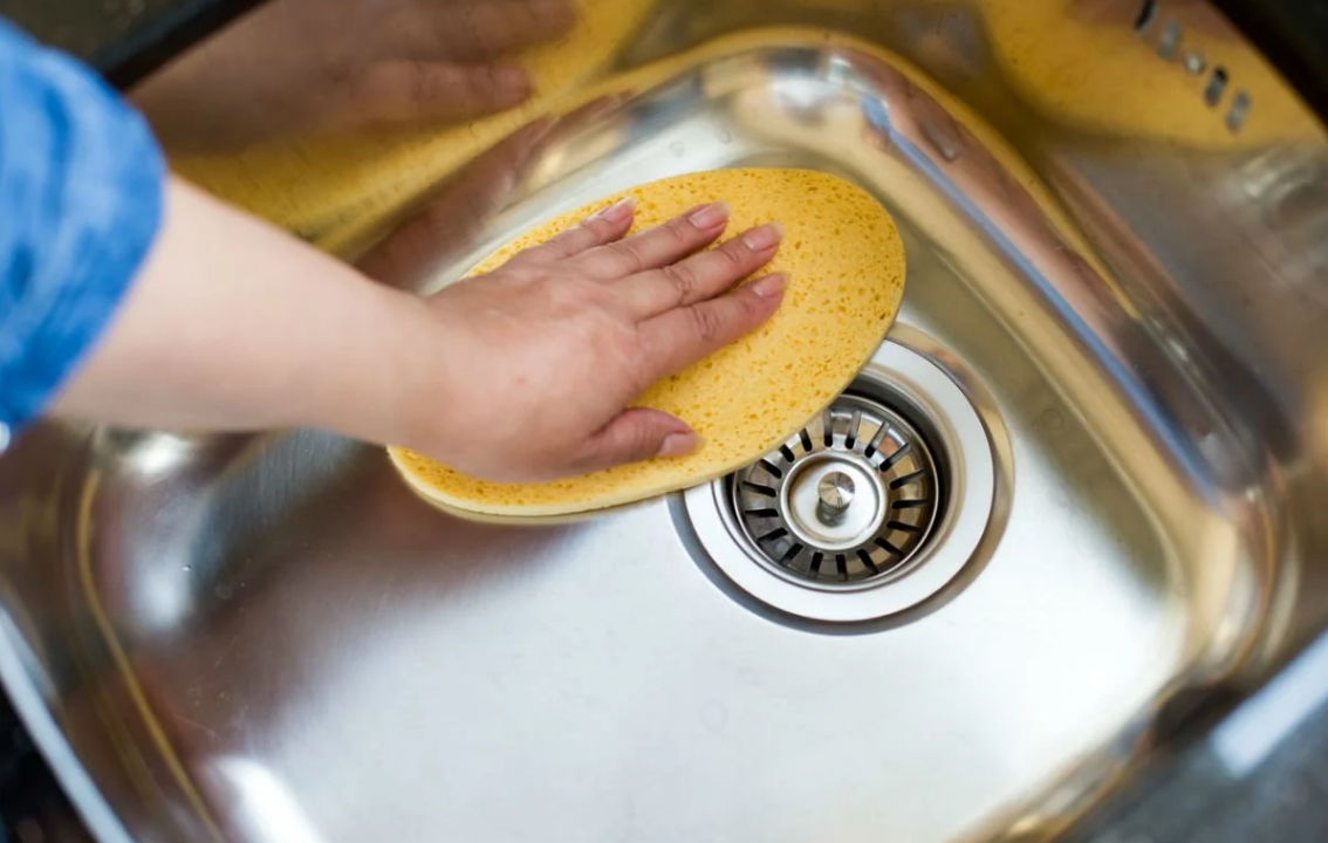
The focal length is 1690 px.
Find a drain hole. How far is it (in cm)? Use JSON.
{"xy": [842, 497], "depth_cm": 63.7}
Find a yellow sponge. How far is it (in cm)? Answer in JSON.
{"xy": [748, 369], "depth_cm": 63.8}
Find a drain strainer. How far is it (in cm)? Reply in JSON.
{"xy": [855, 501], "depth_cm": 64.2}
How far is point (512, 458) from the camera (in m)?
0.560
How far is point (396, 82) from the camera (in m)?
0.610
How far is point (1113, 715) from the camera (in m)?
0.591
